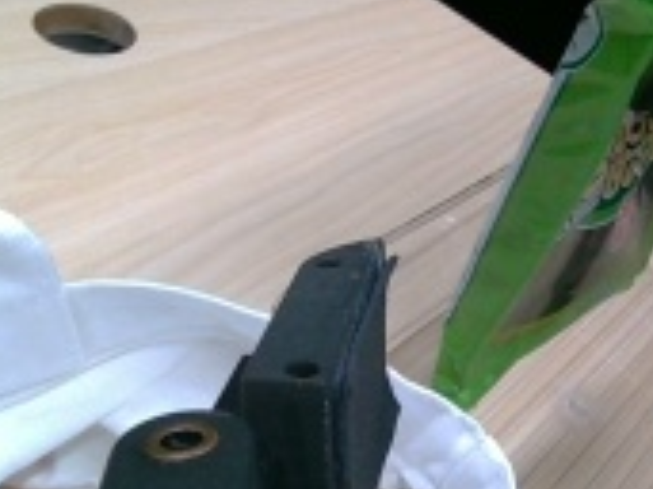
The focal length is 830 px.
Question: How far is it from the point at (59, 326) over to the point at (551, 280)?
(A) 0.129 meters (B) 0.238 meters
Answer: (A)

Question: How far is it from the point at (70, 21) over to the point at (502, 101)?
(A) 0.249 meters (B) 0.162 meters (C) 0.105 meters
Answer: (A)

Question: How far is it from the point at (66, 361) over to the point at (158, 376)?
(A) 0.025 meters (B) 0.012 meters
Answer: (A)

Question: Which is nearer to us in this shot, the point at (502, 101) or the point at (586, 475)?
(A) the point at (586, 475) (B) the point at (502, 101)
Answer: (A)

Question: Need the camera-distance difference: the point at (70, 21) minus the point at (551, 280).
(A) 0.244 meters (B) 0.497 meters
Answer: (A)

